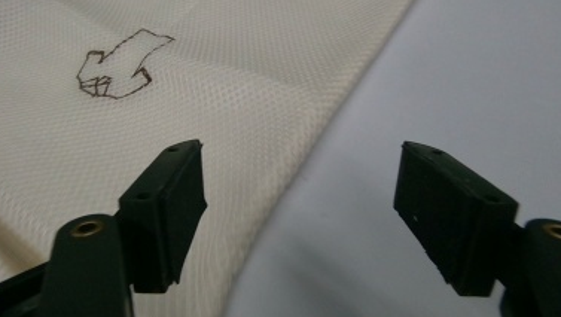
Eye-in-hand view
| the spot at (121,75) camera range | 9 inches |
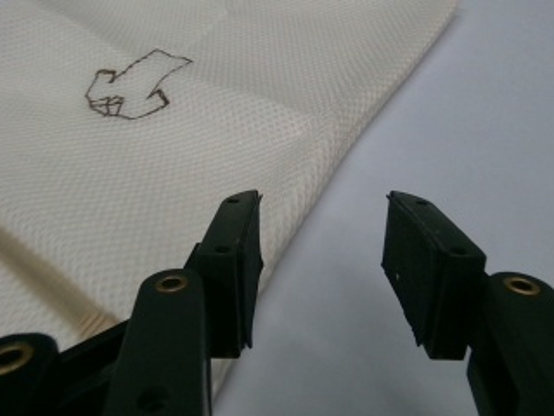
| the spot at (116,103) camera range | 9 inches |
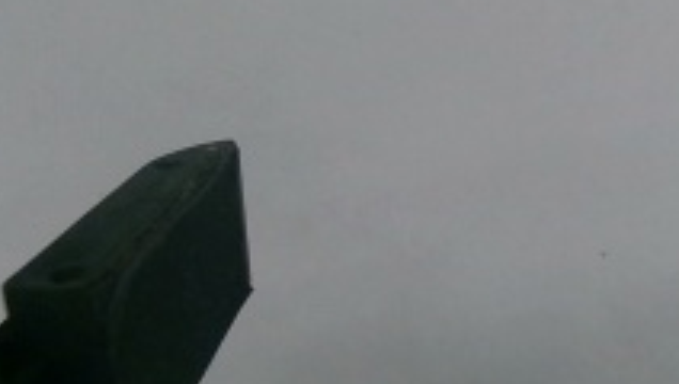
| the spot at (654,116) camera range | 8 inches |
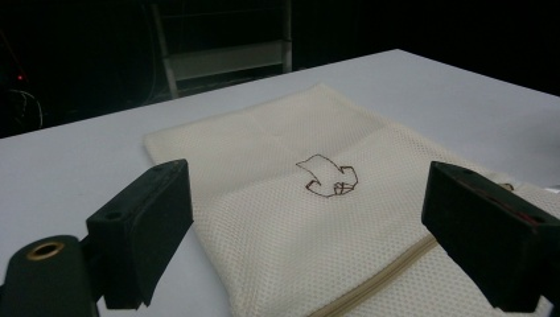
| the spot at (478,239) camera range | 3 inches |
